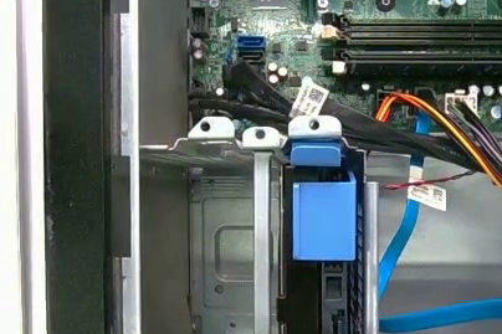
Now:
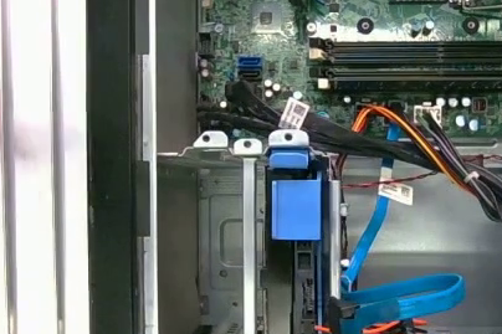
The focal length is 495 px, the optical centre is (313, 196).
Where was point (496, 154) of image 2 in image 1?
out of view
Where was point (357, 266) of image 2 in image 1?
[383, 283]
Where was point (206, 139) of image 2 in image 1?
[206, 128]
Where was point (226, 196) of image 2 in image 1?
[223, 200]
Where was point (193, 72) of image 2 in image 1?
[183, 54]
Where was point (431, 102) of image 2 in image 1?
[464, 90]
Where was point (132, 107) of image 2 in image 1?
[106, 83]
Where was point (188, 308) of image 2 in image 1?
[178, 333]
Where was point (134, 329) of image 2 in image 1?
out of view
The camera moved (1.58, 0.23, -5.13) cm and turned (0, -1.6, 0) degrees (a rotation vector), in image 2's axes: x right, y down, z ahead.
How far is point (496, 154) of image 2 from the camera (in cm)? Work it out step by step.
In image 1: out of view, so can't triangulate
Depth by eye ~ 36.1 cm
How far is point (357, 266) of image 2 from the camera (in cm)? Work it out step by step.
In image 1: (383, 283)
Lens distortion: small
With the camera's turn undone = (383, 283) rotated by (0, 1.6, 0) degrees = (397, 283)
Parallax in x = 397 - 357 = 40 px
Pixels from centre = 397 - 313 = 84 px
Depth = (focal length * move right - pixels from centre * move ahead) / parallax = (495 * 1.58 - 84 * (-5.13)) / 40 = (782.1 - (-430.92)) / 40 = 1213.02 / 40 = 30.3 cm
